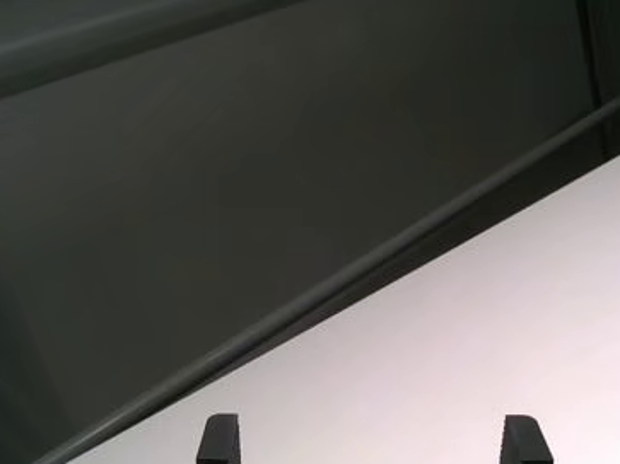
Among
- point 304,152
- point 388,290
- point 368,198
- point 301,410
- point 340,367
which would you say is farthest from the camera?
point 368,198

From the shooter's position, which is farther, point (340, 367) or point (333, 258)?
point (333, 258)

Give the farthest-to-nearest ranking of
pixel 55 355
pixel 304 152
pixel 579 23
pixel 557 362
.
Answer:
1. pixel 579 23
2. pixel 304 152
3. pixel 55 355
4. pixel 557 362

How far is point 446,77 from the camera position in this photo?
1.16m

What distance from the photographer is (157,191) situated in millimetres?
856

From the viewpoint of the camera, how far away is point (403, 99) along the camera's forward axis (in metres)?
1.10

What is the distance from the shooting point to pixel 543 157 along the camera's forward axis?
105.8 centimetres

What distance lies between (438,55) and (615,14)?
0.55 m

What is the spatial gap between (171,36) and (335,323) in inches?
14.00

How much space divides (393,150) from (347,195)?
0.396 ft

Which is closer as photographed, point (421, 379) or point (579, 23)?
point (421, 379)

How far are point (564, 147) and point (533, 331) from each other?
0.80 meters

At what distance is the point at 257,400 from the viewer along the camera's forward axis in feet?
1.31

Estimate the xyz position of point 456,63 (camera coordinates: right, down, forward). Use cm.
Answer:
(25.9, -29.5, 117.4)

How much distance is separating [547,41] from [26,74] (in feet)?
3.48

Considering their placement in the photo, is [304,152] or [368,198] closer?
[304,152]

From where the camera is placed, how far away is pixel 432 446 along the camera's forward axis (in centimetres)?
31.3

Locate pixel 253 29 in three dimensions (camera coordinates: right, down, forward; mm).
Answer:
(-76, -275, 922)

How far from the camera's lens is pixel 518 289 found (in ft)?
1.41

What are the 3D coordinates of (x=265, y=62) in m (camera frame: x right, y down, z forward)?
(-0.061, -0.234, 0.936)

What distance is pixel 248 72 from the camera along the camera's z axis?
0.92m

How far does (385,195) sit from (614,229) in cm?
63.9

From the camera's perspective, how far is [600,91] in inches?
57.11
